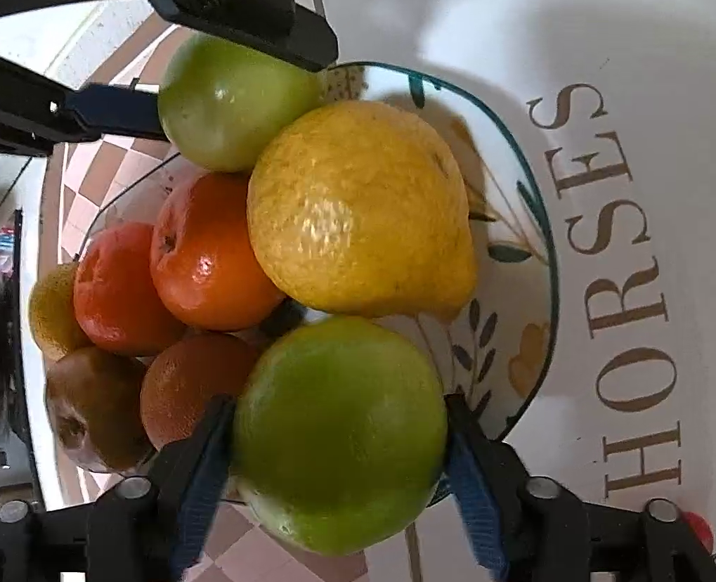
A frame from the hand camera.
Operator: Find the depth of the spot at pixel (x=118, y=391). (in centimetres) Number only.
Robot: 16.9
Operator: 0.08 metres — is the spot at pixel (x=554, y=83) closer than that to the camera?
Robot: No
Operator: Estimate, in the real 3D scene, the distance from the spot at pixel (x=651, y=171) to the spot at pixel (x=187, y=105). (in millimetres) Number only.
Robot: 150
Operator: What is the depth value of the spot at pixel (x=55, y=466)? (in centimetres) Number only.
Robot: 31.1
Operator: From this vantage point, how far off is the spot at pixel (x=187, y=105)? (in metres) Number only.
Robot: 0.116
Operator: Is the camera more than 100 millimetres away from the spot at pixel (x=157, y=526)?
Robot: No
